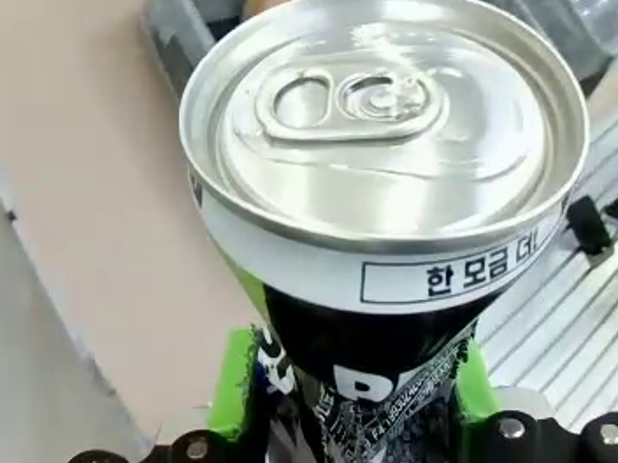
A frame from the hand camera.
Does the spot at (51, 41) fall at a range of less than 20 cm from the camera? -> no
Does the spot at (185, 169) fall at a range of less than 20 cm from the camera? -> no
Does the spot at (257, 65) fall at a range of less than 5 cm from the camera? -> no
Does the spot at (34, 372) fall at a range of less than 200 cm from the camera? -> yes
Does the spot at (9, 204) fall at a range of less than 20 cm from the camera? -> no
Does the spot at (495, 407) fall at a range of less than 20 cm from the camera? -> yes
